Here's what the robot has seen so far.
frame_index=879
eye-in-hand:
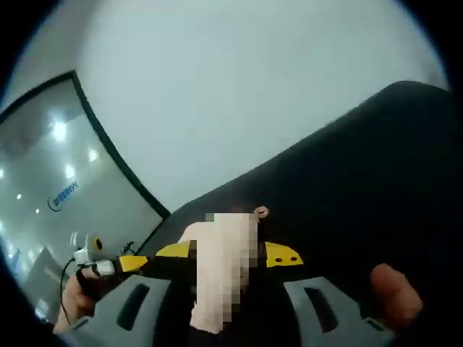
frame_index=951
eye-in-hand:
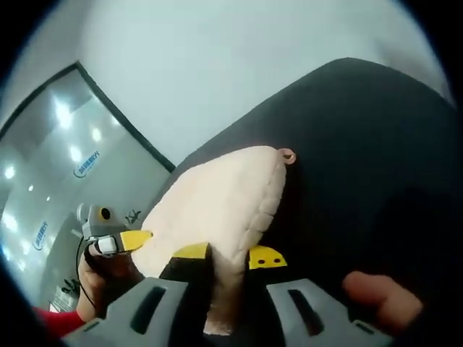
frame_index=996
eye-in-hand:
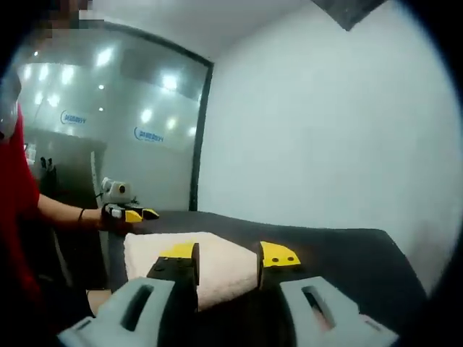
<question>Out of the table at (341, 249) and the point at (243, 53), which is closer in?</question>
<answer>the table at (341, 249)</answer>
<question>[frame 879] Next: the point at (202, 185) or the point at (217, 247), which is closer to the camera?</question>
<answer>the point at (217, 247)</answer>
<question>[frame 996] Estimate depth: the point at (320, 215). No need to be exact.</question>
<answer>21 in</answer>
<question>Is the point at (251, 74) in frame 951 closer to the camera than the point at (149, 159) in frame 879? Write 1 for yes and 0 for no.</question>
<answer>1</answer>
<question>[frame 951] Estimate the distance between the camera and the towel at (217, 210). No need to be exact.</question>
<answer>5 in</answer>
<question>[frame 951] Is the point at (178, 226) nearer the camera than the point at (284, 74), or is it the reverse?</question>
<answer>the point at (178, 226)</answer>
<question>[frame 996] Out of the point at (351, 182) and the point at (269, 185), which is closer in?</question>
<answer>the point at (351, 182)</answer>
